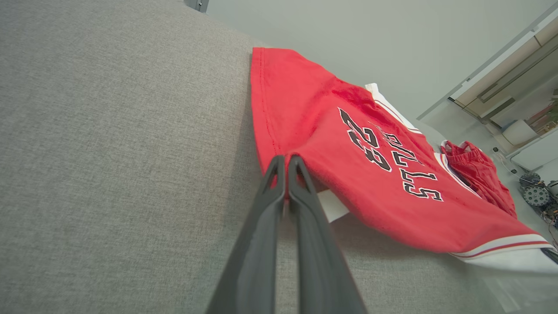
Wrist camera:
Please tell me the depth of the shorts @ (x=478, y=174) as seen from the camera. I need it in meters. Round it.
0.41 m
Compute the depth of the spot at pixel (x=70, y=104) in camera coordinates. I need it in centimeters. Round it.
15 cm
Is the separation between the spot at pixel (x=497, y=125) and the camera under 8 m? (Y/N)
Y
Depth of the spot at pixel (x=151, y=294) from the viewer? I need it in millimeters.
125 mm
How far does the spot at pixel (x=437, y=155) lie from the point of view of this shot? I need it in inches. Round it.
17 in
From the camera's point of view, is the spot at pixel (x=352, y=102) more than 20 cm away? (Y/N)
Y
